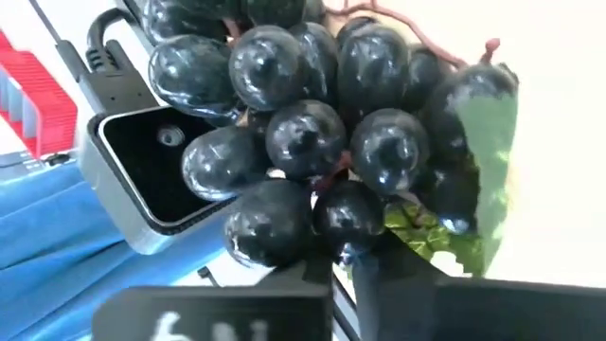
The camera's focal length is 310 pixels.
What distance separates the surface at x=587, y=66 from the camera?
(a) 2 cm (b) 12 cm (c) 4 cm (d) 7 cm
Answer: d
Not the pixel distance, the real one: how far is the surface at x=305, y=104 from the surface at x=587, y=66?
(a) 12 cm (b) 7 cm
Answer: b
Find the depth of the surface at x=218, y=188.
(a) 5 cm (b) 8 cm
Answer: b
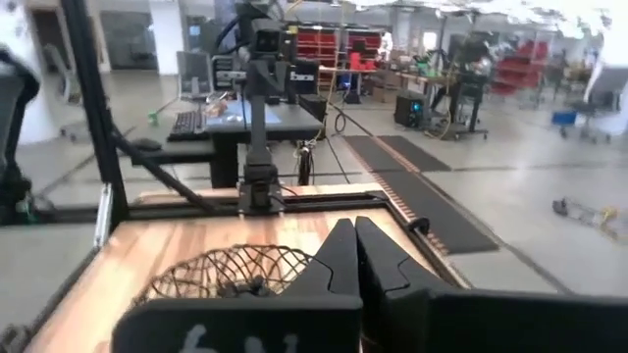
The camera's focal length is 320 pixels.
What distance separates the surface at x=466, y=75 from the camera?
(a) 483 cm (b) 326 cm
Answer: a
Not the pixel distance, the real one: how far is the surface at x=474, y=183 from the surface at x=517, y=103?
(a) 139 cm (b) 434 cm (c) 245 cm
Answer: c
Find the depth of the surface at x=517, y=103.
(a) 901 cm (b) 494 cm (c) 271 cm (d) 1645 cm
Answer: b
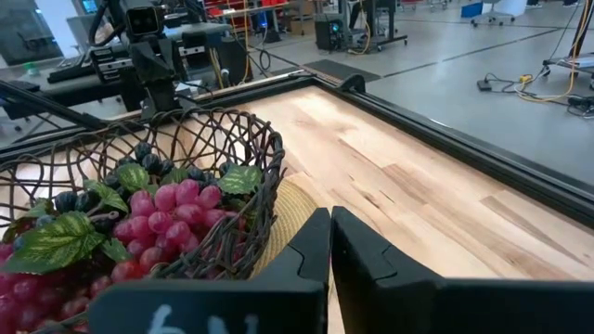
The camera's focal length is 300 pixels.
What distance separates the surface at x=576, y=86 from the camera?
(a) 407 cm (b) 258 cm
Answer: b
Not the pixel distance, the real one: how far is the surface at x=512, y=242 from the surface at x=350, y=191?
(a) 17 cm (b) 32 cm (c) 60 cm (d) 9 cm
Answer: a
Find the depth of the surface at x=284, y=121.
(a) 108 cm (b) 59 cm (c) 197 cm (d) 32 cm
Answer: b
